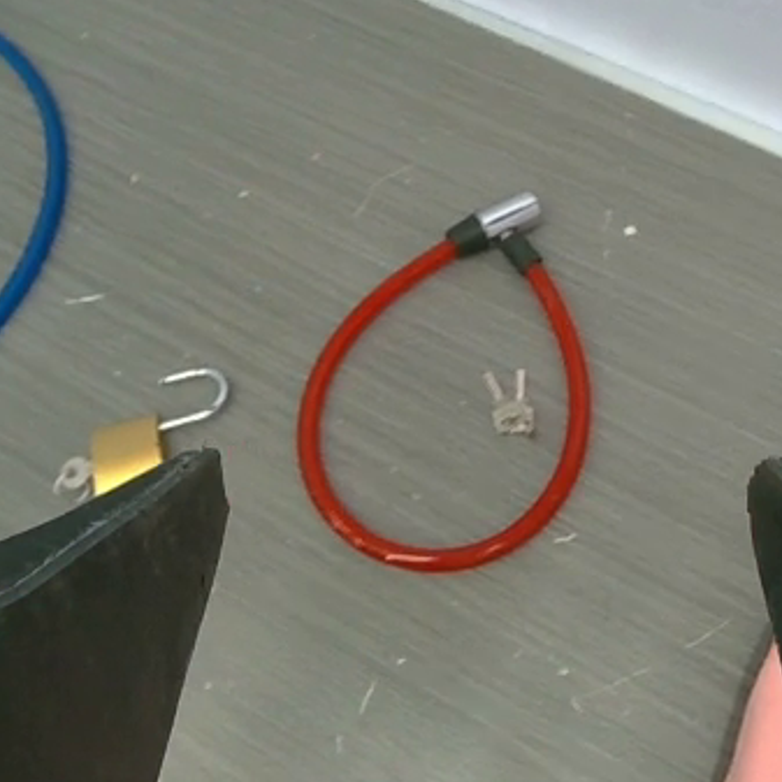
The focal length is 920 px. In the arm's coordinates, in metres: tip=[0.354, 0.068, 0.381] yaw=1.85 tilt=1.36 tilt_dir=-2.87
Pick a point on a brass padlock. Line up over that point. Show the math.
Brass padlock: at (126, 451)
Spot straight below the gripper: (489, 723)
Gap right in the image ~ -0.209 m
Gap up in the image ~ 0.144 m
Image right, in the arm's axes = (cos(yaw), sin(yaw)) = (cos(1.85), sin(1.85)) = (-0.276, 0.961)
Image up, in the arm's axes = (-sin(yaw), cos(yaw)) = (-0.961, -0.276)
Move = gap right * image right + gap up * image up = -0.209 * (-0.276, 0.961) + 0.144 * (-0.961, -0.276) = (-0.081, -0.241) m
Goal = tip + move = (0.354, 0.068) + (-0.081, -0.241) = (0.273, -0.173) m
Length of the move = sqrt((-0.081)**2 + (-0.241)**2) = 0.254 m
Lined up to begin with (within 0.02 m)? 0.254 >= 0.02, so no
